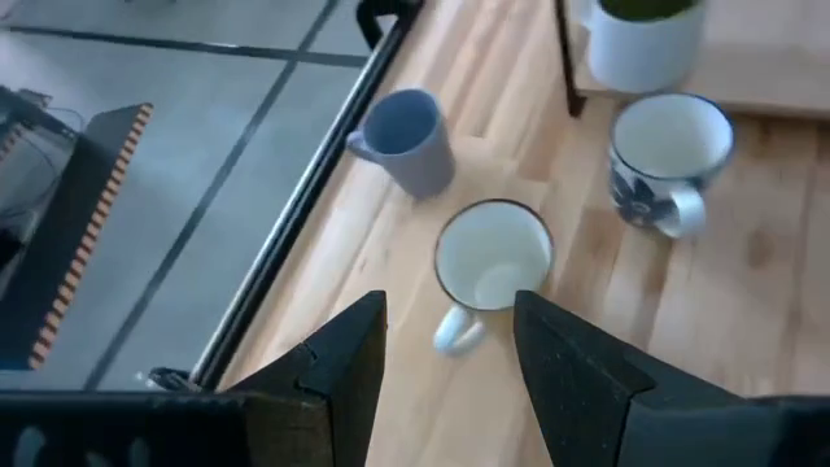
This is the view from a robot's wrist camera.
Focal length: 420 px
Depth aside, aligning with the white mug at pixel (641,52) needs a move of 18.8 centimeters to the right and 8.4 centimeters up.
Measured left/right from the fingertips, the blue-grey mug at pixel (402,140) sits 2.9 centimeters to the left.
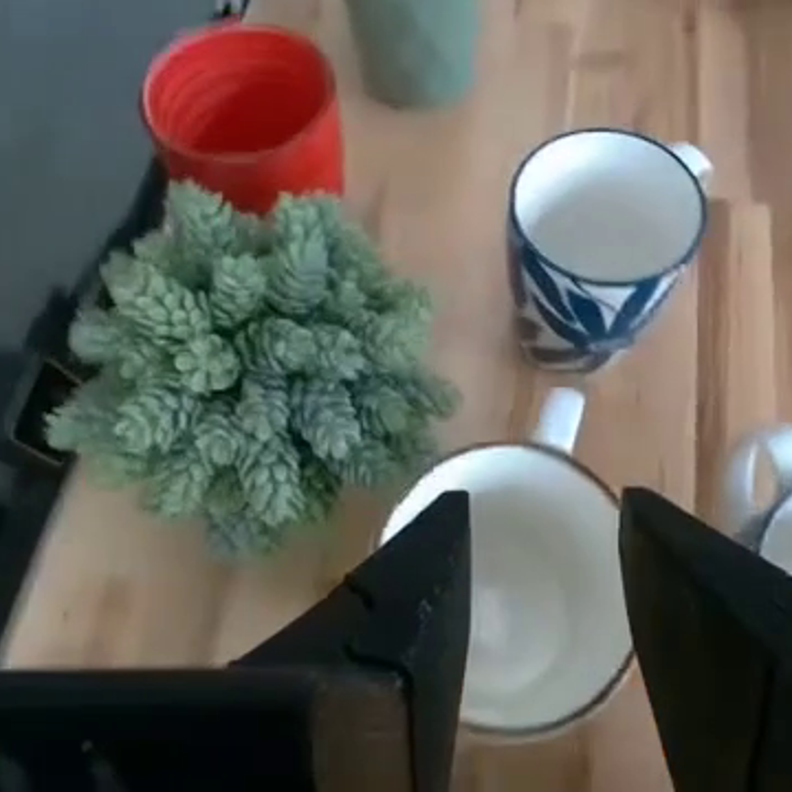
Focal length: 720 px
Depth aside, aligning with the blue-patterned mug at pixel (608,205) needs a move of 4.7 centimeters to the right and 2.2 centimeters up.
